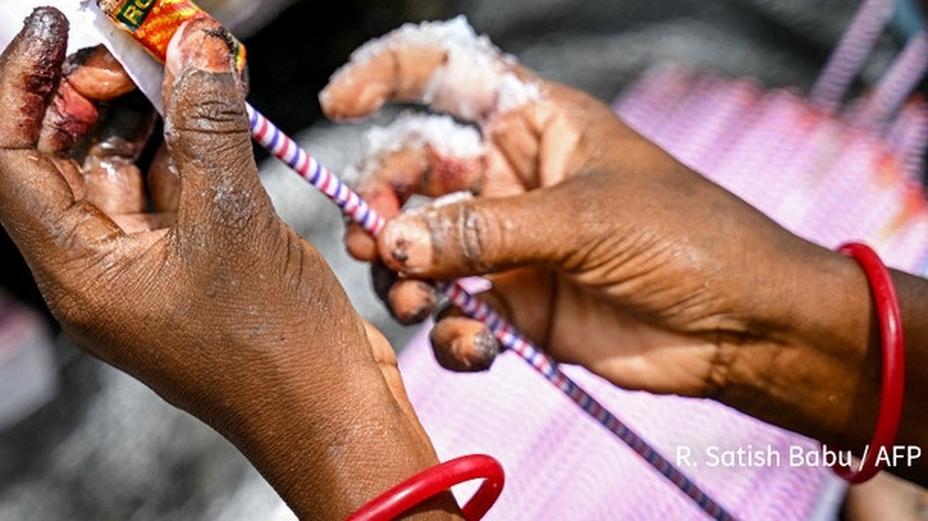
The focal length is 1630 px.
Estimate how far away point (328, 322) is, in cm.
43.7
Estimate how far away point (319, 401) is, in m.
0.431
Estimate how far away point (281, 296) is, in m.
0.427
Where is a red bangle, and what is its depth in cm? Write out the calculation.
Location: (887, 361)
Edge pixels: (872, 477), (875, 252)
Span in the image = sqrt((875 - 872)^2 + (477 - 252)^2) = 225 px
Real span: about 6.6 cm
Distance from the camera = focal length * real span / span in the image = 1630 * 6.6 / 225 = 47.8 cm
